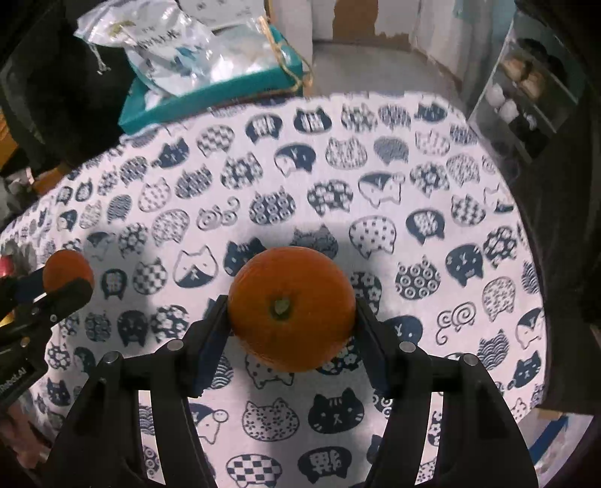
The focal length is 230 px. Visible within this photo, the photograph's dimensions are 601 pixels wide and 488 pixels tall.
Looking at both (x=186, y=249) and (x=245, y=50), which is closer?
(x=186, y=249)

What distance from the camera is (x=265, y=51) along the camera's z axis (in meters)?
0.304

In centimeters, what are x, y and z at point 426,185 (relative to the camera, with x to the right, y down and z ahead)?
(13.0, -5.5, 19.0)

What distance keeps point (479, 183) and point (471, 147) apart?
4.8 cm

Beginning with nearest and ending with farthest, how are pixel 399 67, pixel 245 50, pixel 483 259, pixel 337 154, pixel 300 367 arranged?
1. pixel 300 367
2. pixel 483 259
3. pixel 337 154
4. pixel 245 50
5. pixel 399 67

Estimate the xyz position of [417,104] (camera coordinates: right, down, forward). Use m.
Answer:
(0.153, -0.168, 0.214)

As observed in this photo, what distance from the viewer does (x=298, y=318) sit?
0.299 feet

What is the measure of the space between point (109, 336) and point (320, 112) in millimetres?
314

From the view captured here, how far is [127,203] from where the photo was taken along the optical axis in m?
0.210

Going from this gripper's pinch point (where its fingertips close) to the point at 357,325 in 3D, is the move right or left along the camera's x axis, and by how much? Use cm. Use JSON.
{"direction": "right", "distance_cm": 3.0}

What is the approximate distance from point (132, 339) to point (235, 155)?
20.5 centimetres

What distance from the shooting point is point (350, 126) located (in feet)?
0.703

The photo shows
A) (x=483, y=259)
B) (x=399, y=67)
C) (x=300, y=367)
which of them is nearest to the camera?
(x=300, y=367)

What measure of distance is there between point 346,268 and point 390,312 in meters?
0.050

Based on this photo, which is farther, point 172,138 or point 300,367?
point 172,138

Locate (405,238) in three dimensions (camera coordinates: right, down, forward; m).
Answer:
(0.098, -0.004, 0.180)

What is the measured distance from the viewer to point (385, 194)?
0.196 m

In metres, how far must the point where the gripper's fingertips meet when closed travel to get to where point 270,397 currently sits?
0.079

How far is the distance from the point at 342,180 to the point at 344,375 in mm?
165

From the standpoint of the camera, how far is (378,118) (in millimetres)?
214

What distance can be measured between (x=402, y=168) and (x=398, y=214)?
0.174 feet

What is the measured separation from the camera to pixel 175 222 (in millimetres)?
203

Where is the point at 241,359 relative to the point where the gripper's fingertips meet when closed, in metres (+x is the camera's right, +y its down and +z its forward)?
(-0.038, 0.052, 0.029)

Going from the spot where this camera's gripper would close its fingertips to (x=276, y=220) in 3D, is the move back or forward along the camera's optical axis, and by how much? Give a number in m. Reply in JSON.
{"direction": "forward", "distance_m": 0.069}

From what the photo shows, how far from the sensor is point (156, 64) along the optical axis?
293 millimetres

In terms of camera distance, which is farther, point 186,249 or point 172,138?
point 172,138

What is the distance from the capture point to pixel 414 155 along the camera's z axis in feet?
0.665
